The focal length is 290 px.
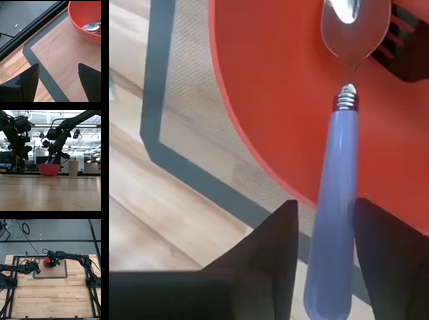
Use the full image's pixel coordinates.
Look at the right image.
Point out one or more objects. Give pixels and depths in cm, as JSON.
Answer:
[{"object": "spoon", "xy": [335, 178], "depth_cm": 10.3}]

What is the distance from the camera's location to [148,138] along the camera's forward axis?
27.9 centimetres

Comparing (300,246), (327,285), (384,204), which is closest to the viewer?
(327,285)

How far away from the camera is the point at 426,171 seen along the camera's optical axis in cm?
12.2

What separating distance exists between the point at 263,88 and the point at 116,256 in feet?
1.155

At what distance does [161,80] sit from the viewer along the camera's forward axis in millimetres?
247

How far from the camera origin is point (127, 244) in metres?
0.363

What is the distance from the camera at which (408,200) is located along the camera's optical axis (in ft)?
0.373

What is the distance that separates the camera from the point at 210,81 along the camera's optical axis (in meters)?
0.220

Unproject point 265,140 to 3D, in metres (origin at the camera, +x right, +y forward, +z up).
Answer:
(-0.001, 0.134, 0.009)

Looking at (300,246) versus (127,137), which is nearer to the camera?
(300,246)

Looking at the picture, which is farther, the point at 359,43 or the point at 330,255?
the point at 359,43

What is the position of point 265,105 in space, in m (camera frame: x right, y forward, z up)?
(-0.002, 0.139, 0.026)

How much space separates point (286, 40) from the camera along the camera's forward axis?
0.473 ft

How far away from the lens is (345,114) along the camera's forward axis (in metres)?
0.112

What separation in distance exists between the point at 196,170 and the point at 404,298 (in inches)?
8.55

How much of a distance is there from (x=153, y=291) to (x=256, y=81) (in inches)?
4.48

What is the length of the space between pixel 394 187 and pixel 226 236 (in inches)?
6.98
